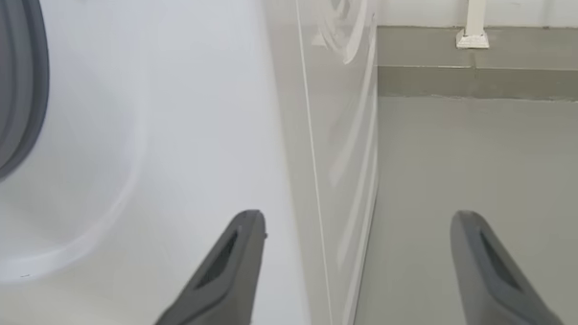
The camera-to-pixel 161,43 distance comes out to 0.23 meters.
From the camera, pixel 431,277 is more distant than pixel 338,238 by 0.20 meters.
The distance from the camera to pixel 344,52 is 0.40 meters.
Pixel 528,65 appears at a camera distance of 0.96 meters.
